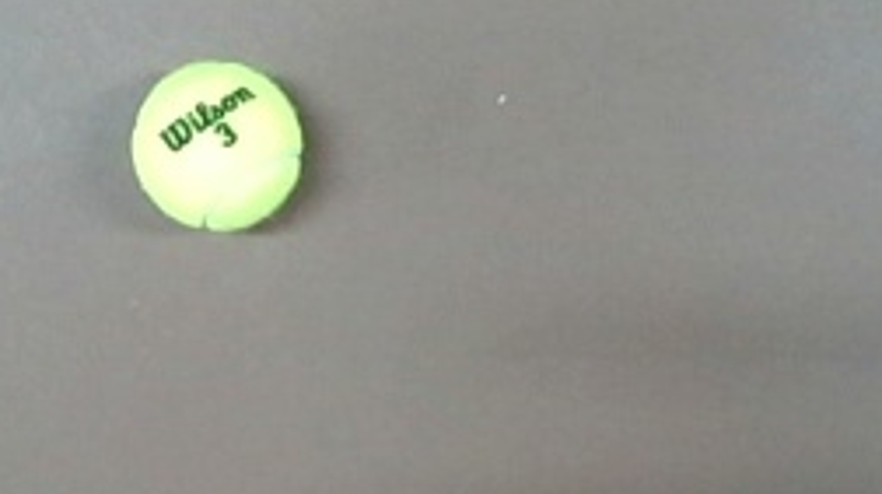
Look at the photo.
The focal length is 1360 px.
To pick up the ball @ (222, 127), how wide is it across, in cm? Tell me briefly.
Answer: About 6.6cm.
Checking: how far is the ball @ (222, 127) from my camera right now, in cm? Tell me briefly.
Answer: Roughly 52.9cm.
